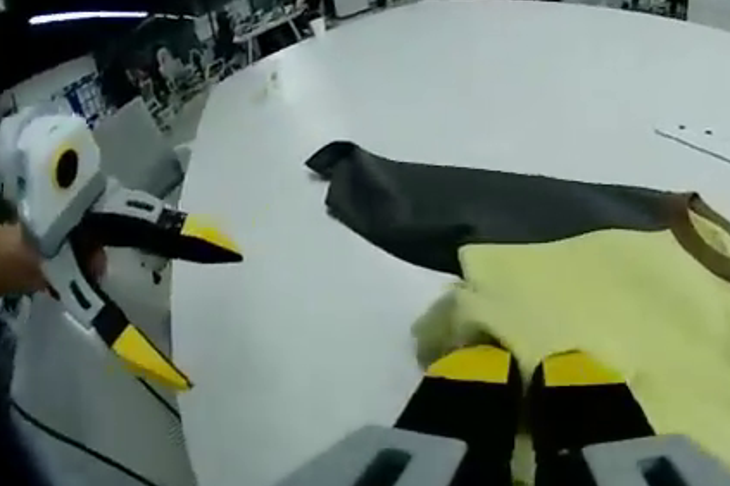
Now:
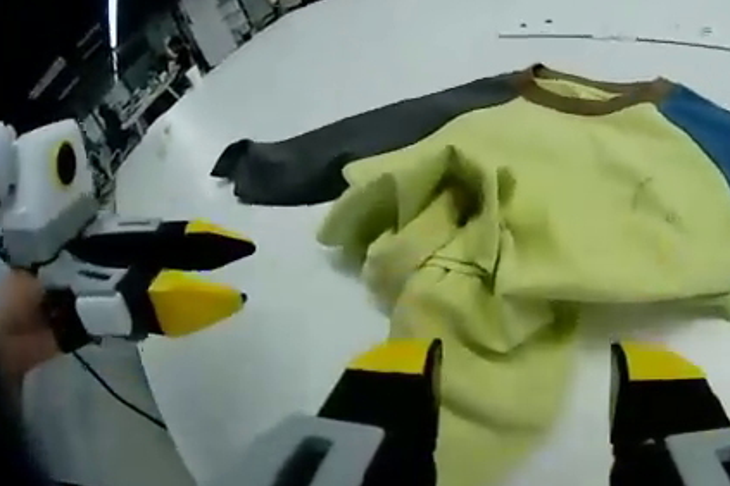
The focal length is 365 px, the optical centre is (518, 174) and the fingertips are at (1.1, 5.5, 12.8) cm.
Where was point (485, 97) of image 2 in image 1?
[632, 215]
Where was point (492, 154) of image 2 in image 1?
[625, 296]
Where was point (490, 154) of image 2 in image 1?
[623, 296]
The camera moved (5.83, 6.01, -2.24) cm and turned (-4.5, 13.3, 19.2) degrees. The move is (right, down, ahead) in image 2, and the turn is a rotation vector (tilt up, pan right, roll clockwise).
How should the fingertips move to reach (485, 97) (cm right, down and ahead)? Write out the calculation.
Same point in image 1: (632, 215)
Lens distortion: small
With the camera's turn undone = (632, 215) rotated by (4.5, -13.3, -19.2) degrees = (547, 161)
Disparity in y = 161 - 97 = 64 px
Pixels from centre = 161 - 174 = -13 px
Depth = (focal length * move down - pixels from centre * move ahead) / disparity = (365 * 6.01 - (-13) * (-2.24)) / 64 = (2193.65 - 29.12) / 64 = 2164.53 / 64 = 33.8 cm
Right of the camera ≈ -3.1 cm
Down from the camera ≈ -7.3 cm
From the fingertips = (right, down, depth) - fingertips = (-3.1, -7.3, 33.8) - (1.1, 5.5, 12.8) = (-4.2, -12.8, 21.0) cm
Between the fingers? no
